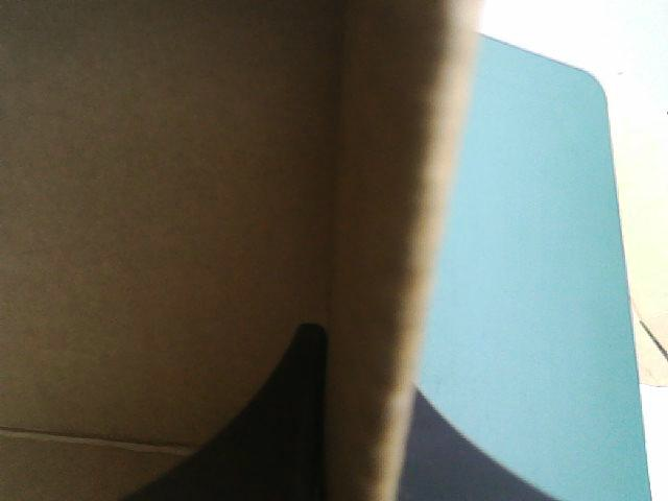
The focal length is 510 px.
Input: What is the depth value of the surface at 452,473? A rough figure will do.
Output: 7 centimetres.
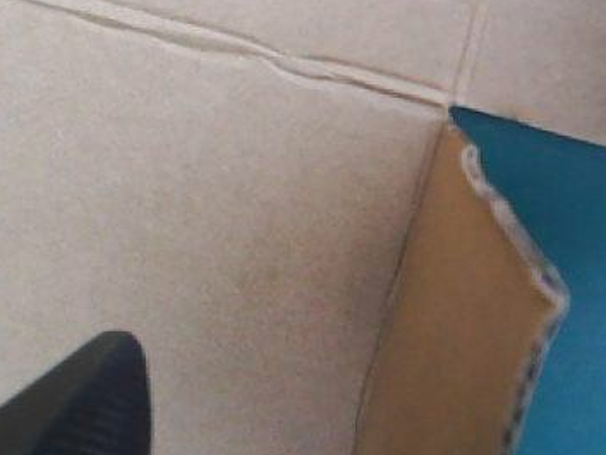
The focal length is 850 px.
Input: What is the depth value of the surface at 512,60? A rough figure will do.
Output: 15 centimetres.
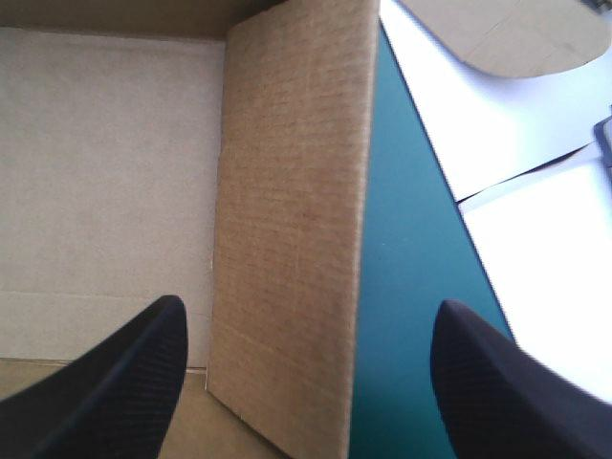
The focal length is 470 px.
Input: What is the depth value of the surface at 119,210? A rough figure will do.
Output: 27 centimetres.
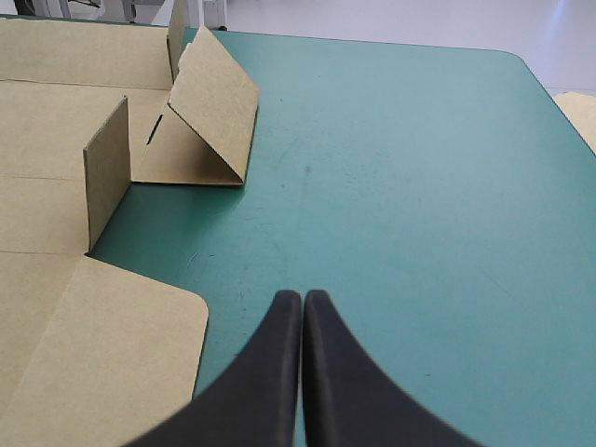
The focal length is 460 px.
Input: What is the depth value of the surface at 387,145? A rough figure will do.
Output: 50 centimetres.
